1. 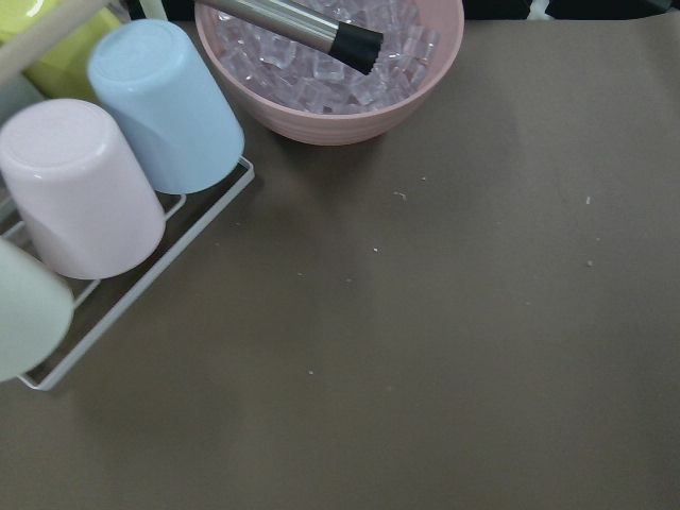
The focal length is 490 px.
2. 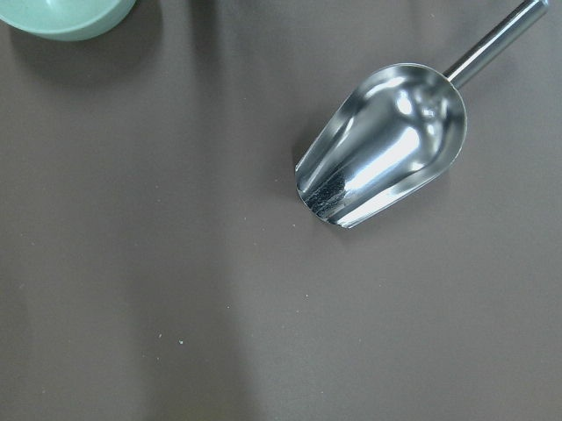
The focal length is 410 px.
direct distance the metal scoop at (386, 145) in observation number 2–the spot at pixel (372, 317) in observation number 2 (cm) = 15.0
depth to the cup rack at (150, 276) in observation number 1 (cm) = 37.9
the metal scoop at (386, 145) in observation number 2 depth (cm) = 33.3
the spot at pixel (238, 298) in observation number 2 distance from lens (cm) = 35.6
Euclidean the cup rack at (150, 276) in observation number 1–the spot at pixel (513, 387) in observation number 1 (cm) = 29.0
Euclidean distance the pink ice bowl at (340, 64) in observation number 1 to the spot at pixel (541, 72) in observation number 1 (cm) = 21.4
